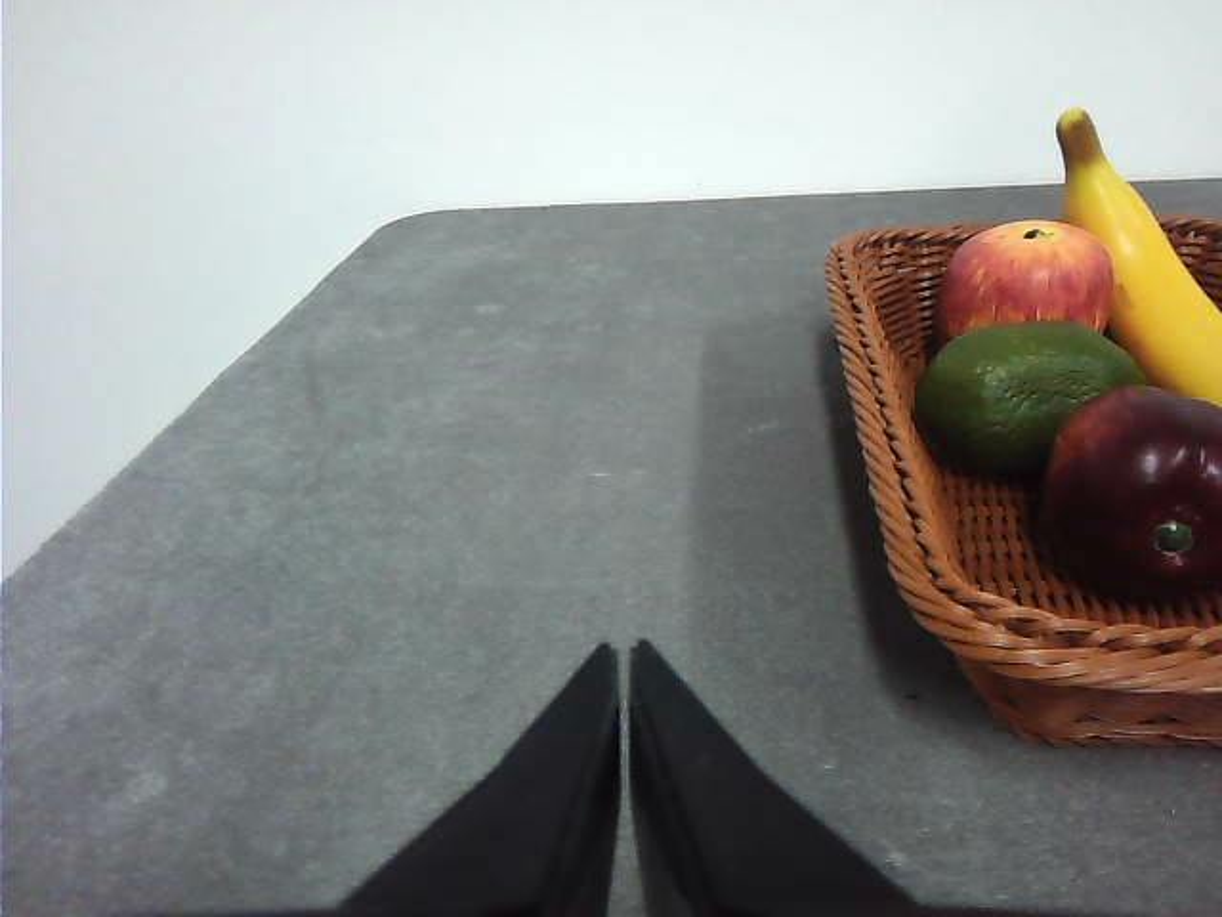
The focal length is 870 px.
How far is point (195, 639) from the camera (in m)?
0.307
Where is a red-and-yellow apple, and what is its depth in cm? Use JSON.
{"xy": [1026, 277], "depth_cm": 34.6}
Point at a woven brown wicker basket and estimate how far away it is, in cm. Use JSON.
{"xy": [955, 575], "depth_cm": 21.8}
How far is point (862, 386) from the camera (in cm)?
30.5
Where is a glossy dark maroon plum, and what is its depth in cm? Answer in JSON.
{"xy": [1137, 488], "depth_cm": 25.3}
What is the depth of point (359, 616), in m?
0.311
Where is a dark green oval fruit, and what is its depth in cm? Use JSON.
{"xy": [1016, 388], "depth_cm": 30.7}
